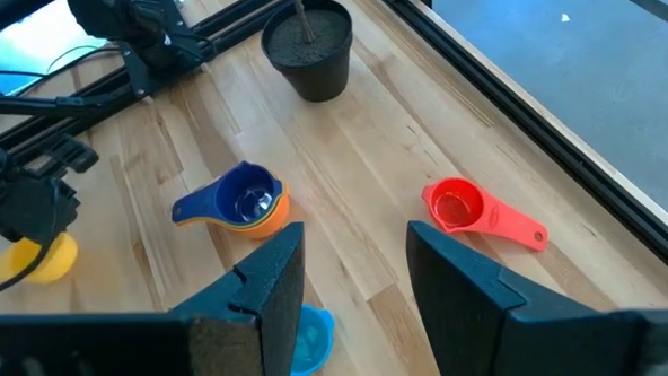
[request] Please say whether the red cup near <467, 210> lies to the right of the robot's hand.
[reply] yes
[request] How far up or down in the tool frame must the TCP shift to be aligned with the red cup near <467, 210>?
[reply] 12.8 cm down
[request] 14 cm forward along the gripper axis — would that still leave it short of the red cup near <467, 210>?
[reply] yes
